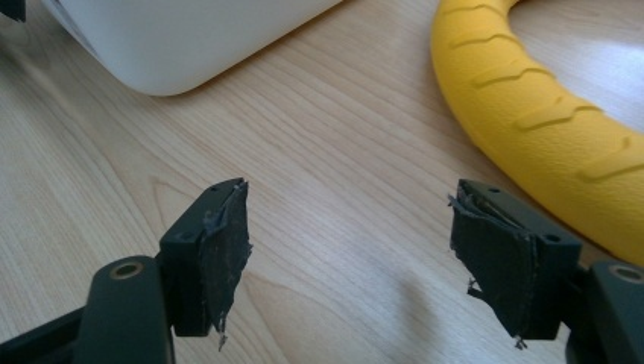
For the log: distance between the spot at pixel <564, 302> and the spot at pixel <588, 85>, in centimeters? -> About 18.0 centimeters
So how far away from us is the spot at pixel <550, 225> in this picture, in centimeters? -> About 7.2 centimeters
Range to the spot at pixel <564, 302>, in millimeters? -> About 68 millimeters
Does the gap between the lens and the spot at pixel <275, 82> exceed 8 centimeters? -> Yes
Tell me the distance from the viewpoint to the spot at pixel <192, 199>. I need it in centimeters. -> About 16.0 centimeters
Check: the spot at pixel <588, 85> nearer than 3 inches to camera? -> No
